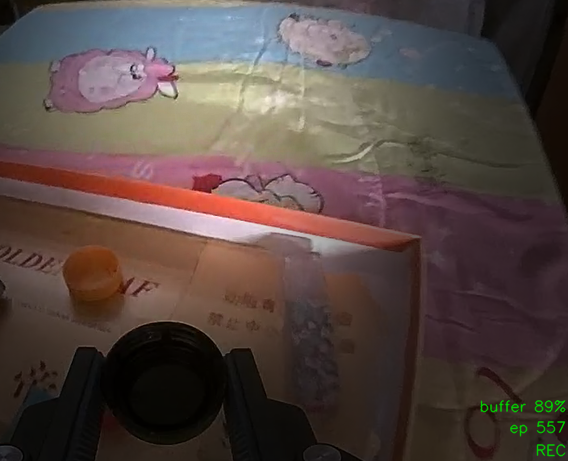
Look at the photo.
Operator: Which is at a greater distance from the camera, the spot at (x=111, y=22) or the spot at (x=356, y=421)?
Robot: spot at (x=111, y=22)
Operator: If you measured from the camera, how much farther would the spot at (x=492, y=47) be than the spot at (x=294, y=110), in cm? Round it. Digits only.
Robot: 12
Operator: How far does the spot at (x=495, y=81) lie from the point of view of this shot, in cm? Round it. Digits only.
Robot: 43
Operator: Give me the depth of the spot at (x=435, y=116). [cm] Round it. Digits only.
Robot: 37
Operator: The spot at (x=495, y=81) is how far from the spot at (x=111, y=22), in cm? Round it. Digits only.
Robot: 39
